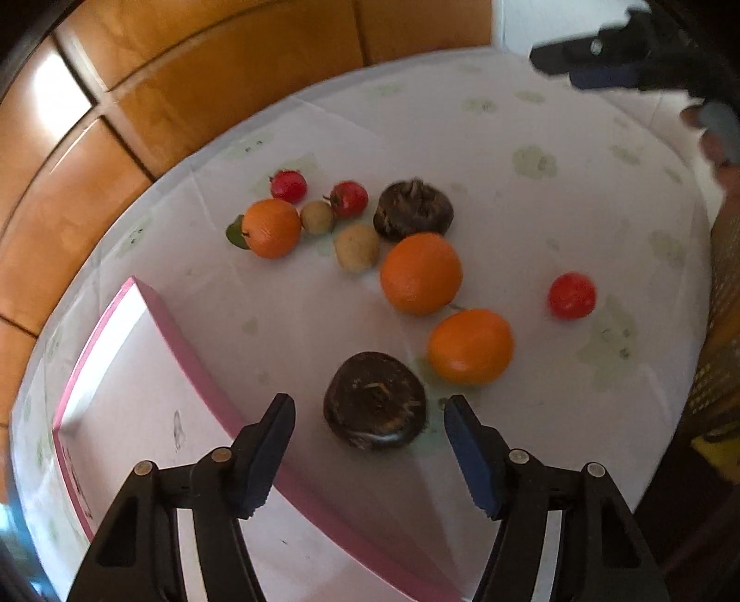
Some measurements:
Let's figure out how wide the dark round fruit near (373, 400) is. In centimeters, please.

4.5cm

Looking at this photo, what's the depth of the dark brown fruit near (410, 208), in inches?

6.3in

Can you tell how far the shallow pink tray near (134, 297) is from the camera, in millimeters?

168mm

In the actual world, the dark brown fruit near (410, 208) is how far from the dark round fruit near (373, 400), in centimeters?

11.3cm

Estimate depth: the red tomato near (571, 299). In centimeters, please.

12.6cm

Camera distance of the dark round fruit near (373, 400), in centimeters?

11.6cm

